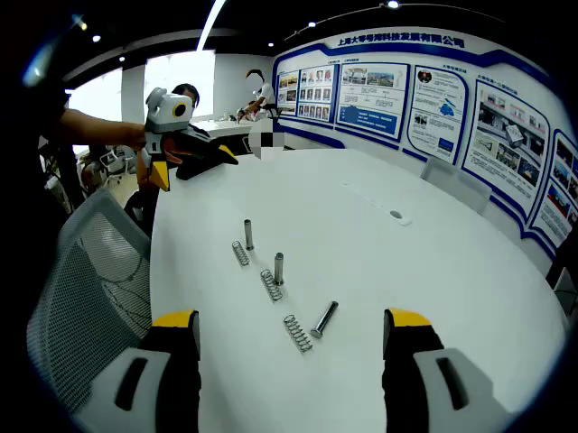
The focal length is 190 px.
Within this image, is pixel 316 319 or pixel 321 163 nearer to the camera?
pixel 316 319

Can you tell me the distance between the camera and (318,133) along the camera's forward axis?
122.63 inches

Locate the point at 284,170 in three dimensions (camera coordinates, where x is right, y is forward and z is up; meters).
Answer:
(-0.027, 0.693, 0.196)

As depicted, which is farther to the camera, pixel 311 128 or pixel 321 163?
pixel 311 128

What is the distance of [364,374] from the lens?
0.528 ft

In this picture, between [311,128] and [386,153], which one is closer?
[386,153]

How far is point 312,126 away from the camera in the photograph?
126.52 inches

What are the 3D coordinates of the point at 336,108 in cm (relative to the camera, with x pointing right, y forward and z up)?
(69.7, 256.5, 181.3)

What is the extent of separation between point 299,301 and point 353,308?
0.261ft

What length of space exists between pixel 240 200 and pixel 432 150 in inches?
83.10

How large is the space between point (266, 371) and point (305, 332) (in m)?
0.07

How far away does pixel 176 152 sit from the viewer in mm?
293

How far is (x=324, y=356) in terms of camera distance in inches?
7.28

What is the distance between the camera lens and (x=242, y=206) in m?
0.46

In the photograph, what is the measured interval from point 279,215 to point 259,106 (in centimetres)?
260.7

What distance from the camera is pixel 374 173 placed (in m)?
0.78

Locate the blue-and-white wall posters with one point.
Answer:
(438, 98)

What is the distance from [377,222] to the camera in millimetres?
444
